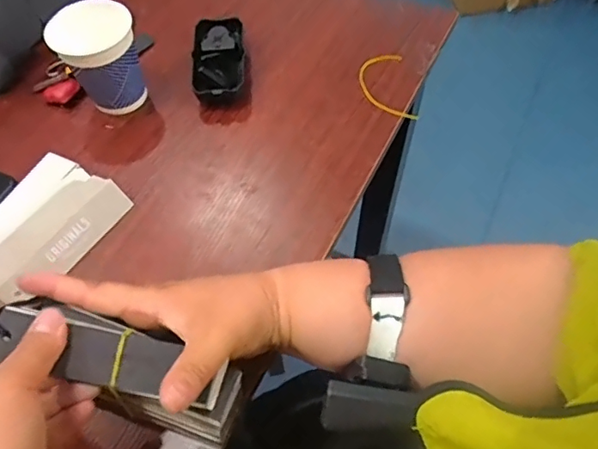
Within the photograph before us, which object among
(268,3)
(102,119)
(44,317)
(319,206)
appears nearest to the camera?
(44,317)

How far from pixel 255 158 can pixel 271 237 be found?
8.7 centimetres

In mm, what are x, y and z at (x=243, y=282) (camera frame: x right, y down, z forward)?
(-36, 38, 343)

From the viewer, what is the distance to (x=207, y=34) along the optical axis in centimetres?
54.6

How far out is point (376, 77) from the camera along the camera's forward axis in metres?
0.546

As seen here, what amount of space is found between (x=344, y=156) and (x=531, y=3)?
160.9 centimetres

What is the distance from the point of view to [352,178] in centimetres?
48.4

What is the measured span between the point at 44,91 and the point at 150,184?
16.3 centimetres

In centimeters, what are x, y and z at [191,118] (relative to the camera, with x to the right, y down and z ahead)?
(-10.8, -10.7, 53.1)

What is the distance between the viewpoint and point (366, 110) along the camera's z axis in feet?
1.698

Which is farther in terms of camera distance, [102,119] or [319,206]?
[102,119]

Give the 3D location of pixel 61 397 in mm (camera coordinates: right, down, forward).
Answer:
(-134, 98, 303)

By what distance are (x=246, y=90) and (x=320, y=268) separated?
26.3 cm

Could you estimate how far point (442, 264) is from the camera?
34.2 cm

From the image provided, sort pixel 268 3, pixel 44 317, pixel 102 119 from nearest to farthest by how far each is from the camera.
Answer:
pixel 44 317, pixel 102 119, pixel 268 3

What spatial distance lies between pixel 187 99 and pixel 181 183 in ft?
0.347

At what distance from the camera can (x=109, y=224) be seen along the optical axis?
0.468m

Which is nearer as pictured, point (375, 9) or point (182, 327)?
point (182, 327)

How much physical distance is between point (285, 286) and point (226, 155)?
202 mm

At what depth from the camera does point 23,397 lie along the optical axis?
9.96 inches

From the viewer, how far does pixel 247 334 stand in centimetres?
31.7

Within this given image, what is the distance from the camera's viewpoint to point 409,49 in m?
0.566

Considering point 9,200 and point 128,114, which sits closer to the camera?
point 9,200
